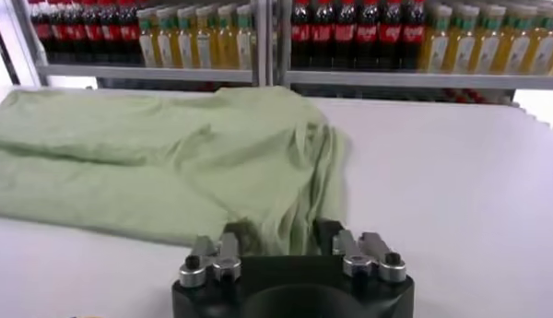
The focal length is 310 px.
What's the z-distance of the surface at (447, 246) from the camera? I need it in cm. Depth: 22.9 cm.
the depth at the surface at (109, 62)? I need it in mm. The surface at (109, 62) sits about 1148 mm away.
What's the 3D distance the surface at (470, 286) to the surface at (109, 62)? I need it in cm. That's roughly 129.5 cm.
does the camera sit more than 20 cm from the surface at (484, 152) yes
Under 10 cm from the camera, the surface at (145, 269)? no
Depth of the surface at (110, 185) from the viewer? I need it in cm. 30.1 cm from the camera.
